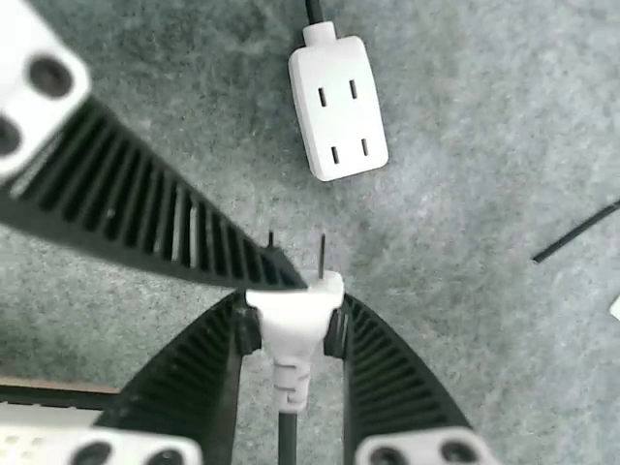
Prompt: How far off is the spot at pixel 585,123 from whoever took this picture? (Unit: m) A rough figure will do. Number only.
Response: 0.20

Prompt: Guess how far the grey mat at 503,116 is from the lens. (Unit: m) A rough figure will do. Number only.
Response: 0.19

Prompt: In the actual world, the spot at pixel 492,111 is how far from the white two-prong plug at 291,340? (Unit: m) A rough figure will do. Number only.
Response: 0.14

Prompt: For the log: distance between the white outlet socket at 338,108 and the grey mat at 503,116? (Unit: m) A rough figure will do. Number only.
Response: 0.08

Prompt: Which one is farther, camera-wise: the white two-prong plug at 291,340 or the white outlet socket at 338,108?
Response: white outlet socket

Prompt: Check the photo: how much farther is the spot at pixel 170,119 than the spot at pixel 427,444? (Unit: m) A rough figure will do. Number only.
Response: 0.10

Prompt: Is it the spot at pixel 471,120 or the spot at pixel 101,117 that's farther from the camera?
Response: spot at pixel 471,120

Prompt: If I'm looking through this camera, how far away is the spot at pixel 427,297? (Unit: m) A rough figure will do. Number only.
Response: 0.21

